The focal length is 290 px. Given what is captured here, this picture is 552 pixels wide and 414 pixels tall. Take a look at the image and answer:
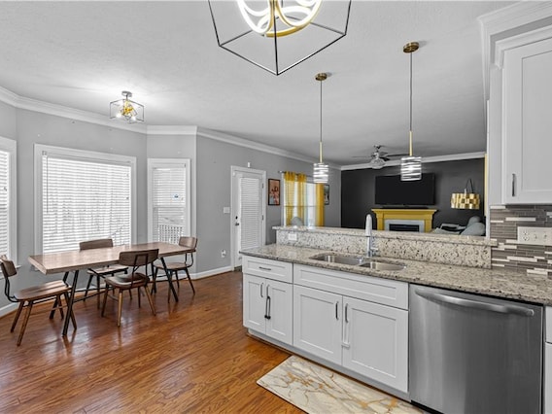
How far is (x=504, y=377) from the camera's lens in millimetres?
1585

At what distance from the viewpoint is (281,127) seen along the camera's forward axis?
194 inches

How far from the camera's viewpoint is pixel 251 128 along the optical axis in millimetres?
4981

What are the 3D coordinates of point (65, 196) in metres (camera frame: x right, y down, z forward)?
(-2.90, -0.14, 3.87)

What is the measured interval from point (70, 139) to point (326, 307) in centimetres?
400

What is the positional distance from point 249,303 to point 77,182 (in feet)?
10.2

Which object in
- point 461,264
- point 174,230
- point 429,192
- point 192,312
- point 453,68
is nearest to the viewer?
point 461,264

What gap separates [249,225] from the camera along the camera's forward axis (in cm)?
593

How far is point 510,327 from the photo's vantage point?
5.12 feet

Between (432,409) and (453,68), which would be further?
(453,68)

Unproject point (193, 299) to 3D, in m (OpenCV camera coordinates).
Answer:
(-1.12, 1.26, 3.88)

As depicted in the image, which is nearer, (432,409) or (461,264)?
(432,409)

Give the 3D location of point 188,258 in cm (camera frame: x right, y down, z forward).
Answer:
(-149, 88, 482)

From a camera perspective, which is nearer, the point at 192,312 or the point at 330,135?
the point at 192,312

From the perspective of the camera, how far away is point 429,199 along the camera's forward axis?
790cm

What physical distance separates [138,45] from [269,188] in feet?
14.3

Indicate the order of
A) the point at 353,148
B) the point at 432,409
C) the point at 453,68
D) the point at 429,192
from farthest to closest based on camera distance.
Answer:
the point at 429,192, the point at 353,148, the point at 453,68, the point at 432,409

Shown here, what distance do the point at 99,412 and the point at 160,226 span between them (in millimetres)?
3308

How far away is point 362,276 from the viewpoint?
2057 millimetres

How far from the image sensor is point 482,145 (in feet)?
20.9

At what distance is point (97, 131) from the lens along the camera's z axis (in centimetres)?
416

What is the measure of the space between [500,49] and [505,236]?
1.21 m

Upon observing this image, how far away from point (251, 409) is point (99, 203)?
3.67m
